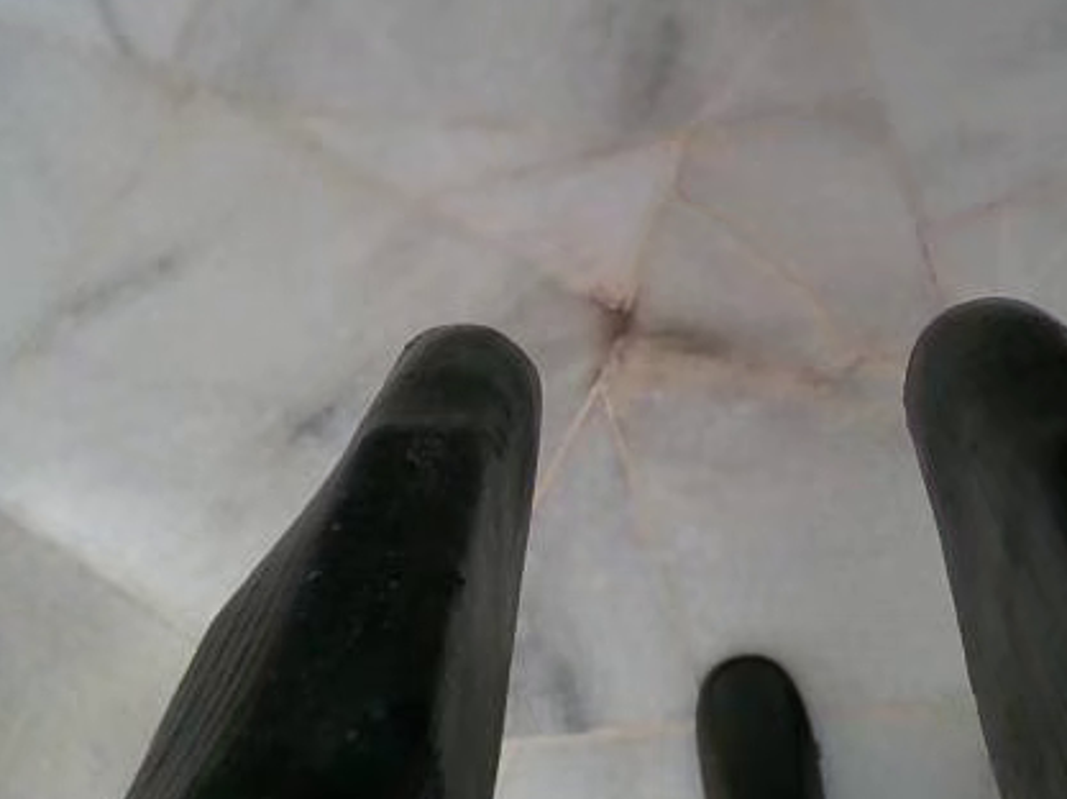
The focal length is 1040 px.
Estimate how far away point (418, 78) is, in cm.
75.1
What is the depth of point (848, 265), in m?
0.709
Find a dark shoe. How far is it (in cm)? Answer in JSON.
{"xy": [756, 736], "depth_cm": 60.8}
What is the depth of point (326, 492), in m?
0.071
